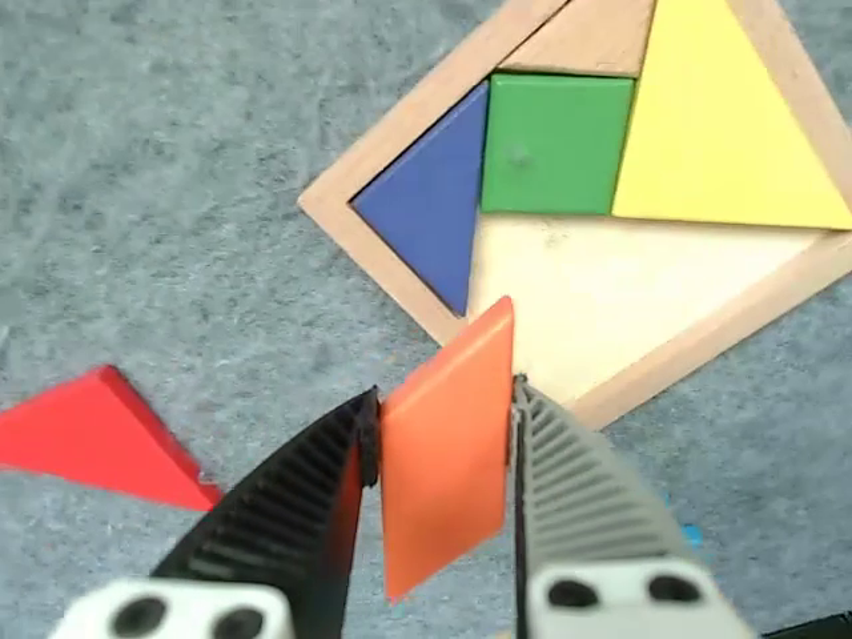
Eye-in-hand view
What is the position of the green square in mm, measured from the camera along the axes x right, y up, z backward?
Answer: 33, 49, -152
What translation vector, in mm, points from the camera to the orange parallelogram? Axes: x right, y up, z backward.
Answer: 4, -20, -124
